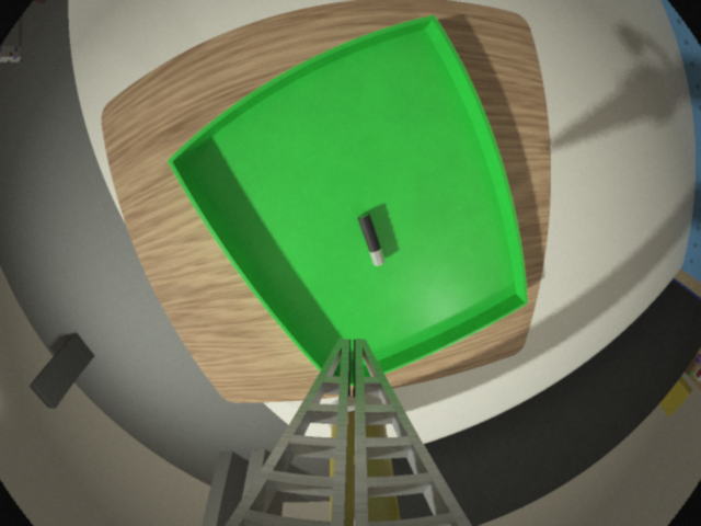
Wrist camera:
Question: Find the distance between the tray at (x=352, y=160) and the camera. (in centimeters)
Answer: 18.7 centimeters.

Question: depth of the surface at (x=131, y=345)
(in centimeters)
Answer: 140.3 centimeters.

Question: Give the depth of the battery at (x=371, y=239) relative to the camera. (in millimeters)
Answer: 204 millimeters.

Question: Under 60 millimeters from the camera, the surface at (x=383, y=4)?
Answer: No.

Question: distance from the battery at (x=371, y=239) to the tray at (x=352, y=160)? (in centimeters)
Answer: 6.4 centimeters.

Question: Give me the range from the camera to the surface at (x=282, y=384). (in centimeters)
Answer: 29.5 centimeters.

